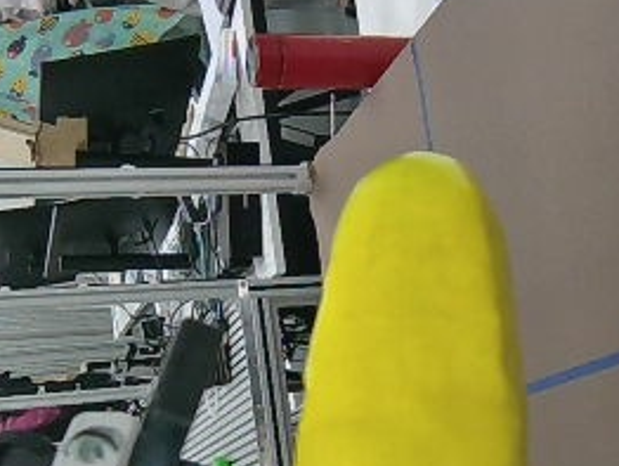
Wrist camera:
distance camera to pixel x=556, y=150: 92 centimetres
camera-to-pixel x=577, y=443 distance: 90 centimetres
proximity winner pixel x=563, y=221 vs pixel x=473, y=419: pixel x=473, y=419
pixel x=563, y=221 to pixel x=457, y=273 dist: 75 centimetres
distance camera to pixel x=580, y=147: 88 centimetres
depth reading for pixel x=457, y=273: 19 centimetres
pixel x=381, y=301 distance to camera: 19 centimetres
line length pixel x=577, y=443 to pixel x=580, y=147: 24 centimetres
